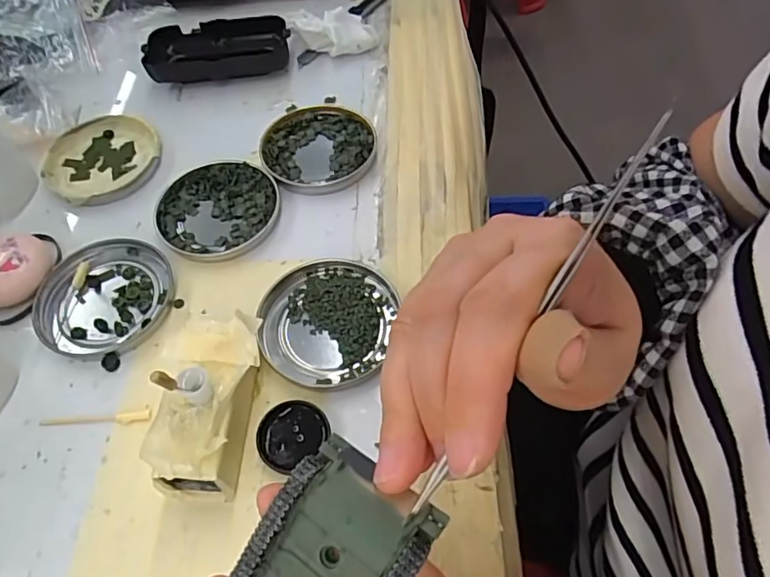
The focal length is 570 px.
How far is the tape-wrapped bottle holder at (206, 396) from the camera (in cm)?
27.4
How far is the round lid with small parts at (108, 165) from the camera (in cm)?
40.1
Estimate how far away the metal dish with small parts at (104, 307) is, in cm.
33.5
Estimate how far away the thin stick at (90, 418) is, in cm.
29.5
